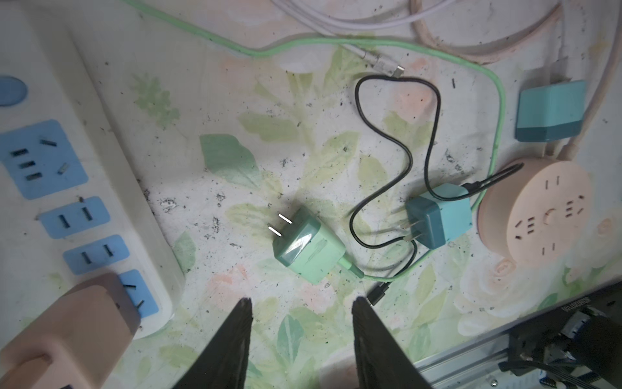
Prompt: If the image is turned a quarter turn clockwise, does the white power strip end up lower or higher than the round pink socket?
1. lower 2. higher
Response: 2.

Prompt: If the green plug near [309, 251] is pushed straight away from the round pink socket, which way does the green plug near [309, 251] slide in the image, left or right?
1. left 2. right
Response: 1.

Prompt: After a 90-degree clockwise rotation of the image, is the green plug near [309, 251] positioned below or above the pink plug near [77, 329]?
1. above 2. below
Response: 2.

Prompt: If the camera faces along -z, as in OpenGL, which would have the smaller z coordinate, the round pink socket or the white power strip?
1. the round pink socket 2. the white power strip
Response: 1.

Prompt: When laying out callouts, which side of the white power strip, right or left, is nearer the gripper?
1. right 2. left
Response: 1.

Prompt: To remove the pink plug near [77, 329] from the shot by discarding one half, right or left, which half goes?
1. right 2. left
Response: 2.

